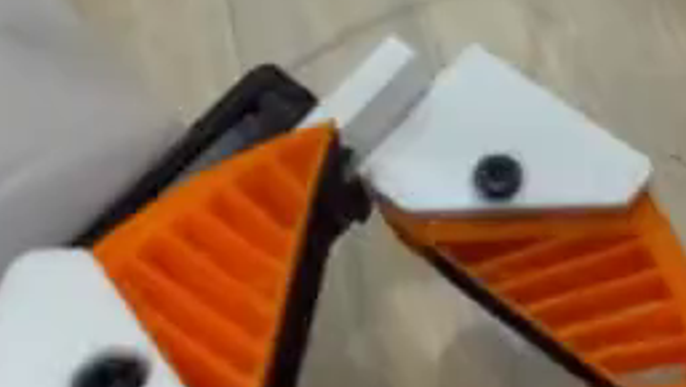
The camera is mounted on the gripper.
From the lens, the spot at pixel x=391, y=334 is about 0.38 m away.
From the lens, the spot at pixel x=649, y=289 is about 0.19 m away.
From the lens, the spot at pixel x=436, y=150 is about 0.21 m away.
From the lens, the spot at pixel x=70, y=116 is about 0.20 m away.
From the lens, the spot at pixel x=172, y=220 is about 0.15 m away.
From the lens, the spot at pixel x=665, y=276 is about 0.19 m away.
